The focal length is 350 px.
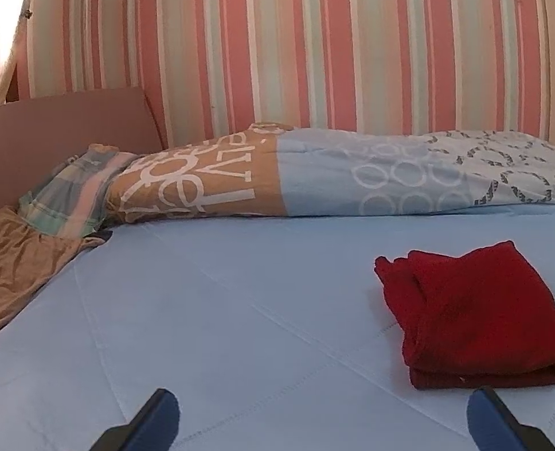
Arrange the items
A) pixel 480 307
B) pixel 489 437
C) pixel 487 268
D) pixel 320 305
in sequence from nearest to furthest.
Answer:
pixel 489 437 → pixel 480 307 → pixel 487 268 → pixel 320 305

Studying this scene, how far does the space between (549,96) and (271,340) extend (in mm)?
1989

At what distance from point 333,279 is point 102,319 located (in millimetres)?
399

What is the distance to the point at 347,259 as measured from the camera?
0.64 m

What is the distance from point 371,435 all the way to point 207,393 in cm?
18.3

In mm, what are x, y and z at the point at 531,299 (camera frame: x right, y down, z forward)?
(303, 78, 338)

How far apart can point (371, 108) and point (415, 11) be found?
0.59m

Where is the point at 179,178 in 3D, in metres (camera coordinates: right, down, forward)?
(-0.279, -0.139, 0.976)

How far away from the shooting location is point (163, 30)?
1.72m

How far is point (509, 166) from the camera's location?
2.871 feet

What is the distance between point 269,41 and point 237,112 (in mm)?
421

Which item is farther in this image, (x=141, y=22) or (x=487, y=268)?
(x=141, y=22)

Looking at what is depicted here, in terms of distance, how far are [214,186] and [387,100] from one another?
1.15 m

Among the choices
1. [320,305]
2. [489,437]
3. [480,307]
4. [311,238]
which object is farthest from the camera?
[311,238]

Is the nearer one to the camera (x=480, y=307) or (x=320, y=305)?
(x=480, y=307)

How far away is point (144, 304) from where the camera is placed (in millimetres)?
565

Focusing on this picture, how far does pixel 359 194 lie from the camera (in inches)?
33.91

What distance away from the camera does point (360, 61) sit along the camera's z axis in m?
1.63

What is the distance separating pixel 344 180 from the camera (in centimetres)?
87.4

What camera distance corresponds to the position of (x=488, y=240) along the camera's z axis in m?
0.67

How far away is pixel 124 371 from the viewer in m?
0.40

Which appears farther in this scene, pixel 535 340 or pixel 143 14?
pixel 143 14

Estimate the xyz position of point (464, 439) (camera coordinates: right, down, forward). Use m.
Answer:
(0.169, 0.192, 0.247)
